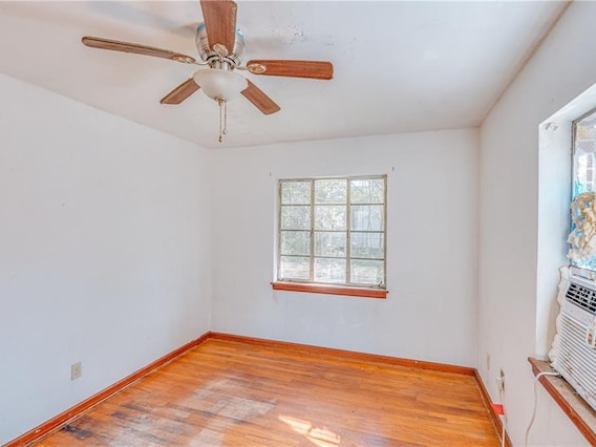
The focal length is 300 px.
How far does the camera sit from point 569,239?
52.2 inches

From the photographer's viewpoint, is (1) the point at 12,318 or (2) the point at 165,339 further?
(2) the point at 165,339

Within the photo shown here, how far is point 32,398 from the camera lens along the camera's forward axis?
6.77ft

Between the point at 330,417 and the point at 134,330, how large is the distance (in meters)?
1.84

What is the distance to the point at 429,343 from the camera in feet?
9.40

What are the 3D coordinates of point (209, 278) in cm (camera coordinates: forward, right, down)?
(373, -106, 66)

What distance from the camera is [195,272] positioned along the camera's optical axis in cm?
352

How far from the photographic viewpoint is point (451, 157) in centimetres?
281

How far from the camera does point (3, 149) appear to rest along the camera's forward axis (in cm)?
193

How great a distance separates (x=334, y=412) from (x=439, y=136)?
8.35 ft

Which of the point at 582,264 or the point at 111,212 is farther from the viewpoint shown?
the point at 111,212

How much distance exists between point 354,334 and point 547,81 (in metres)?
2.57

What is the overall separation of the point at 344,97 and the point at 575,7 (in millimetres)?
1236

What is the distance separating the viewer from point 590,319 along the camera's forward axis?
1.14 meters

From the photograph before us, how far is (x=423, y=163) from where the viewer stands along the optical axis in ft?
9.52

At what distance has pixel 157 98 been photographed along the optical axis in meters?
2.22

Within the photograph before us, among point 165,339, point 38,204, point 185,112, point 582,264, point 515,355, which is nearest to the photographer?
point 582,264

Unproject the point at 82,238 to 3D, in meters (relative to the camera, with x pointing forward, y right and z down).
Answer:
(2.37, -1.61, 0.11)

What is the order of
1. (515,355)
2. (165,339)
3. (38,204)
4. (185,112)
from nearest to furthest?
(515,355) < (38,204) < (185,112) < (165,339)

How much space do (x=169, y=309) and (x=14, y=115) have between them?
1.99 m

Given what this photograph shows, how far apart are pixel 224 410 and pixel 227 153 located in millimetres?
2630

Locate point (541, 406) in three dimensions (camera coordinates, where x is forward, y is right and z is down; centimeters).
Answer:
(139, 116, 87)
